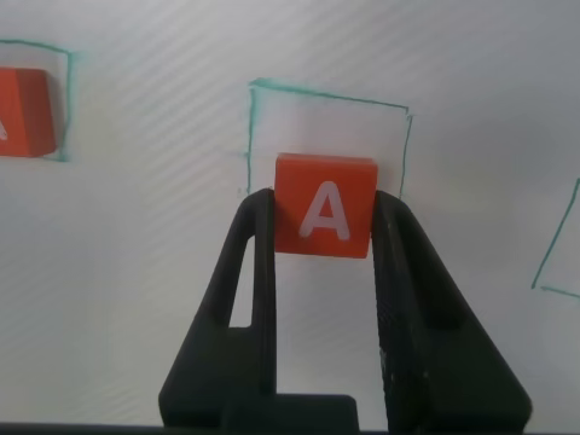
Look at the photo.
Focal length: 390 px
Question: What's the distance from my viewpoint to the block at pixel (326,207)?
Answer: approximately 0.114 metres

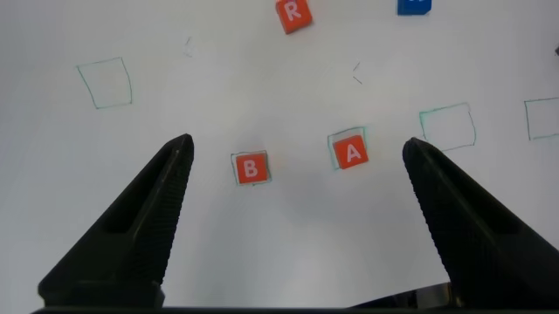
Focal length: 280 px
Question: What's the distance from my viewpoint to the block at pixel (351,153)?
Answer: approximately 0.303 metres

